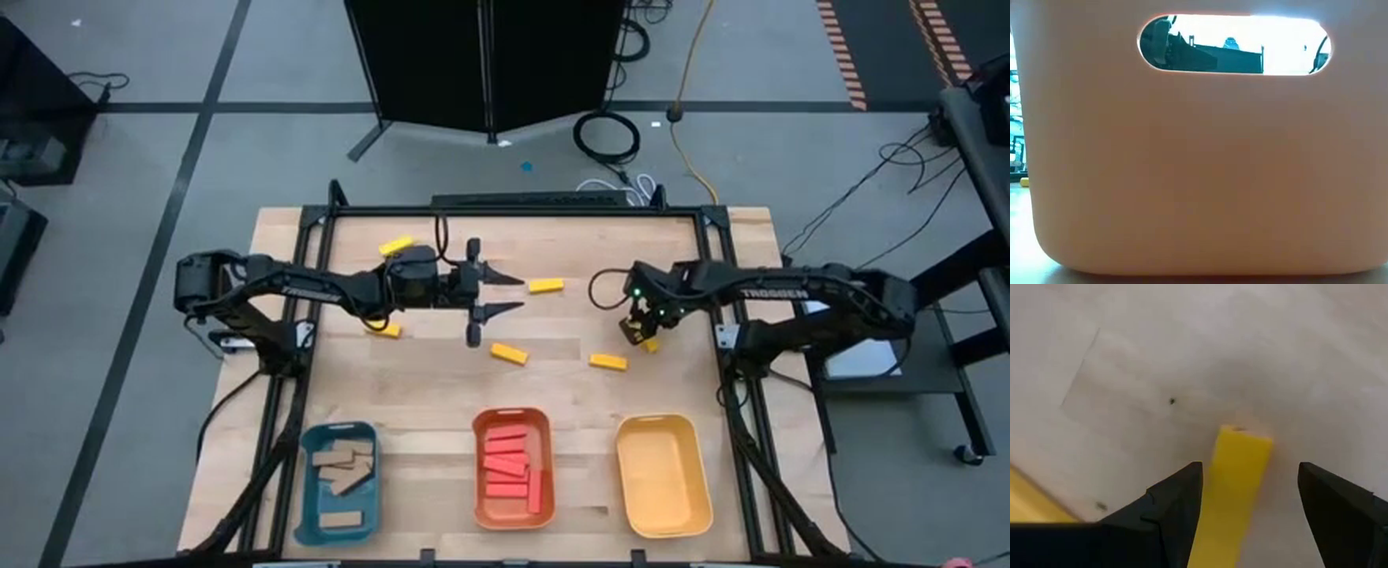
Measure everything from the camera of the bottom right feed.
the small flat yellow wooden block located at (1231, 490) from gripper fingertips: 17 millimeters
